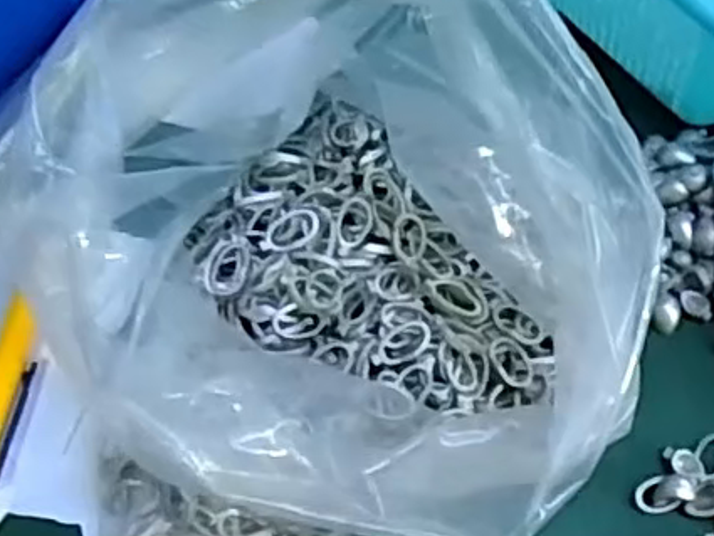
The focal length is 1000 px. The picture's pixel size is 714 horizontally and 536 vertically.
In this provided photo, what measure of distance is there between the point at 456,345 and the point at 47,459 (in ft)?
0.368

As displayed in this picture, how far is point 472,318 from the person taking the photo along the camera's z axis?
0.275m

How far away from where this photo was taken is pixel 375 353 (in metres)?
0.267

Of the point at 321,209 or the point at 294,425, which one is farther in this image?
the point at 321,209

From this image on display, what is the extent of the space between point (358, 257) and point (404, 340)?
2.7 centimetres

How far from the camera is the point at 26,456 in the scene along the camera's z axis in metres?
0.264

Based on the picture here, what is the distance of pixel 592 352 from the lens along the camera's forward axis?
0.217 metres

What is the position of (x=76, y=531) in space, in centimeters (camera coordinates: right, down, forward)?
(-7.3, 6.9, 25.8)

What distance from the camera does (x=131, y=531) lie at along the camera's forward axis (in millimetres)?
252

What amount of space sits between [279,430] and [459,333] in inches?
2.23

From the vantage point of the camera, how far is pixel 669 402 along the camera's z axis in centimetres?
29.1

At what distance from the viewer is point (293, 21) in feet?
0.843

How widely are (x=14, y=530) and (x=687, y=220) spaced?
21.9cm

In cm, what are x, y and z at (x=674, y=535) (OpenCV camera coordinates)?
(8.8, 7.4, 27.0)

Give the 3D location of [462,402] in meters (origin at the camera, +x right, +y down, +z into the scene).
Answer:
(0.029, 0.036, 0.265)

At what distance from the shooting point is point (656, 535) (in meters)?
0.269

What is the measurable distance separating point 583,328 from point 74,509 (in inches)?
5.51

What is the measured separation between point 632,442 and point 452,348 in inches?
2.43

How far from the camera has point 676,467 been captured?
27.6 centimetres
